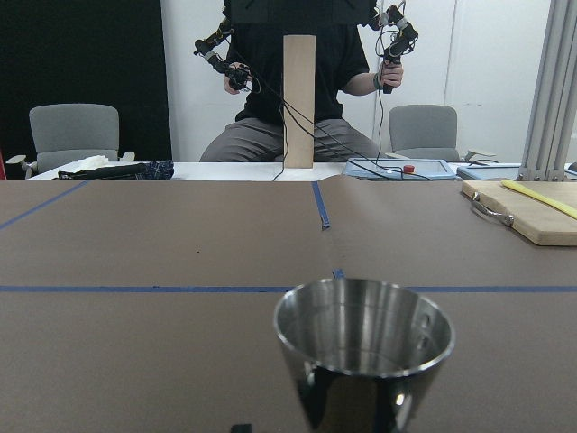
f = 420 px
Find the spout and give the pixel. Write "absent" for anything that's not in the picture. absent
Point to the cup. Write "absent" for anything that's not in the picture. column 365, row 346
